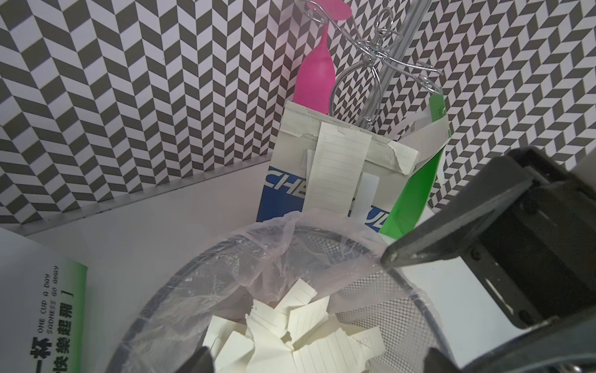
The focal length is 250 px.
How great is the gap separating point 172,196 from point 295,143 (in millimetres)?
317

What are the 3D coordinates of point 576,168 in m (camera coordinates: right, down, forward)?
(0.143, -0.009, 0.123)

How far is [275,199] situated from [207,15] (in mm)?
273

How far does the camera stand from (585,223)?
0.10m

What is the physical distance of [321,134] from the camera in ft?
1.09

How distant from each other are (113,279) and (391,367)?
0.42 m

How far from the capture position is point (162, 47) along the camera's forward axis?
1.278 ft

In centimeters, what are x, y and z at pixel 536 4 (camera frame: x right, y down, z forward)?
(47.5, -34.0, 51.5)

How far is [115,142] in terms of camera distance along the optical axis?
0.43 metres

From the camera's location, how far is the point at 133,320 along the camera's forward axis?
0.14 metres

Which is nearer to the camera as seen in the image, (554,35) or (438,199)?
(554,35)

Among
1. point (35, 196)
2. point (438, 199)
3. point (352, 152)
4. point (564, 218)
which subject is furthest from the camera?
point (438, 199)

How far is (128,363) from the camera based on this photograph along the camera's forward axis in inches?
5.23

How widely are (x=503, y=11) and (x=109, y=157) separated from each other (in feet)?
2.71

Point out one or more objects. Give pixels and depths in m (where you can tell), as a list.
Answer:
- blue-and-white paper bag (276, 202): 0.381 m
- chrome wire rack (373, 52)
- pink stemmed glass (315, 79)

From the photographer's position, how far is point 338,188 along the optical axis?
0.36m

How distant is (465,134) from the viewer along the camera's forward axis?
666 millimetres

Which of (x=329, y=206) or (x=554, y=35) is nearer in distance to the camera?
(x=329, y=206)
